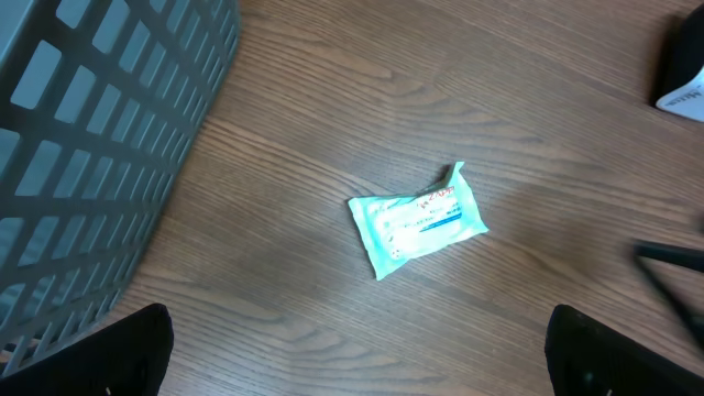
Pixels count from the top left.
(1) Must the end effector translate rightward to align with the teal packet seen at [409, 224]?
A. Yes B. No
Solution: A.
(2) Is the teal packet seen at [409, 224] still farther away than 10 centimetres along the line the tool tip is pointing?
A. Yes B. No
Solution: A.
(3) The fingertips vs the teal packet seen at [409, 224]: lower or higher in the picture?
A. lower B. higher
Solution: A.
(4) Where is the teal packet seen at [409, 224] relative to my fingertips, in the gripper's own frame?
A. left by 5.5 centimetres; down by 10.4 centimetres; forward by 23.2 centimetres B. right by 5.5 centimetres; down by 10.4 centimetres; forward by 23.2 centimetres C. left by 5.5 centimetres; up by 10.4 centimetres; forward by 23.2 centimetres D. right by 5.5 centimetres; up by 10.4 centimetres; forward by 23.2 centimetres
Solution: B.
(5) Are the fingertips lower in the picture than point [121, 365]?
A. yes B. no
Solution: B.
